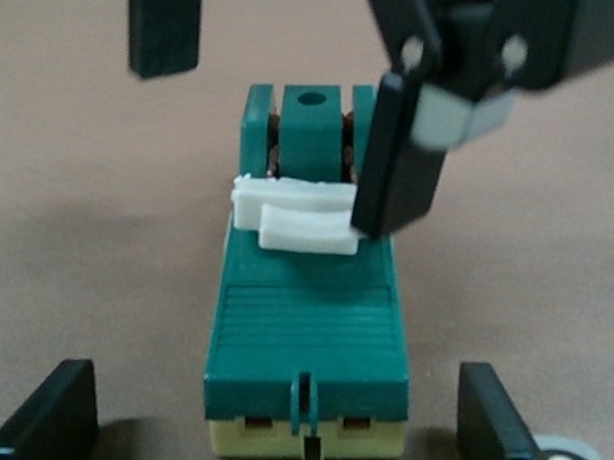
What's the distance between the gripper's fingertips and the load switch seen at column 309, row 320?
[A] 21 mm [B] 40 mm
B
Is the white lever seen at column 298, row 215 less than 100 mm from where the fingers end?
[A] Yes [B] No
A
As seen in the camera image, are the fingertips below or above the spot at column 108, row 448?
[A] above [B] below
A
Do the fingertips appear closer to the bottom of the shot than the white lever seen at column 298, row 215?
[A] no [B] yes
B
